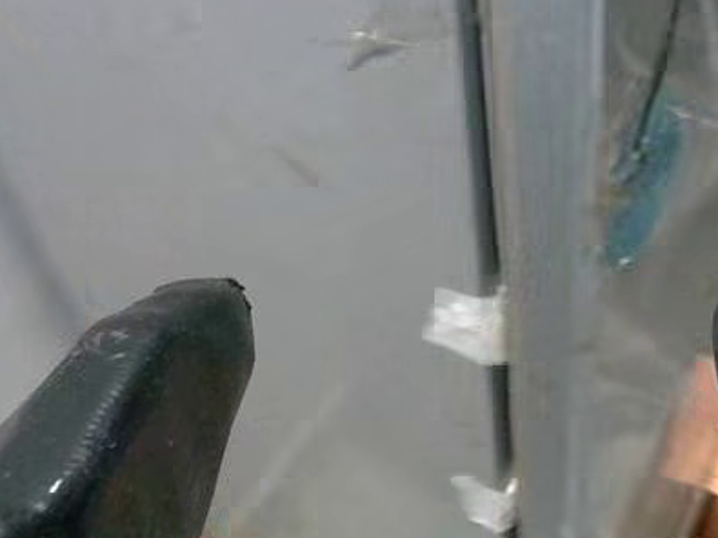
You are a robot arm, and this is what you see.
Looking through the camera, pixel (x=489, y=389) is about 34.3 centimeters away.
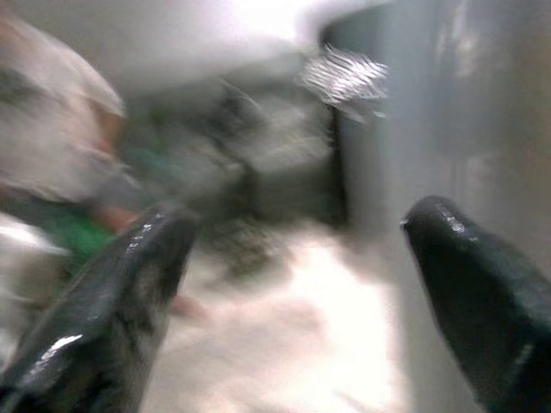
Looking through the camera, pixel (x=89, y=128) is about 99.8 centimeters away.
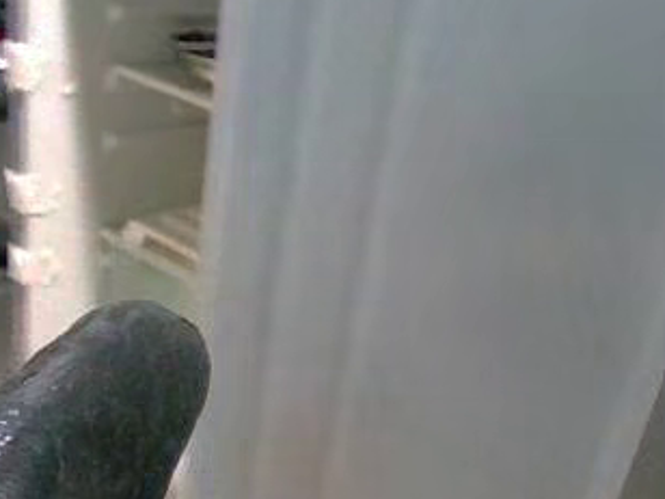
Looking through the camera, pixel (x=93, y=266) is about 94.5 centimeters away.
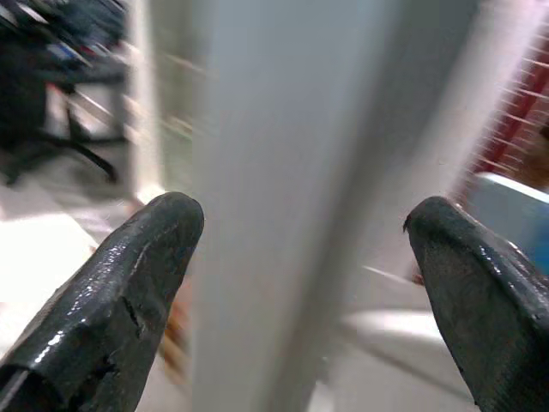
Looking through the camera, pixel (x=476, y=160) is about 83.2 centimeters away.
